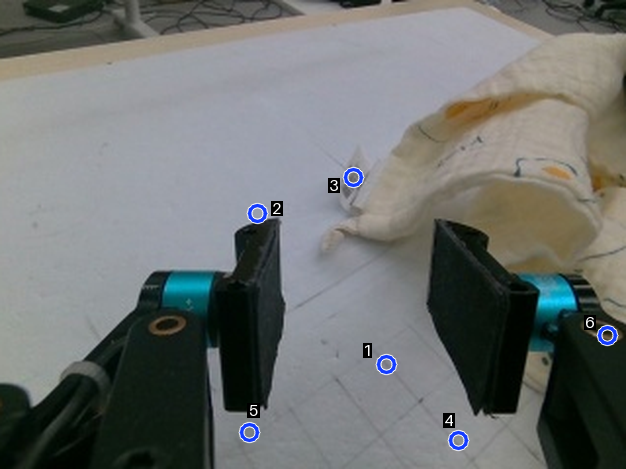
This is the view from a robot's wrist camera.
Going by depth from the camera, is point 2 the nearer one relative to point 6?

No.

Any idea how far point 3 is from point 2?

2.3 inches.

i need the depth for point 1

6.3 inches.

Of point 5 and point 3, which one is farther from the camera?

Point 3.

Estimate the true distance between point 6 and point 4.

3.7 inches.

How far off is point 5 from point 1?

2.2 inches.

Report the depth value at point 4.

5.6 inches.

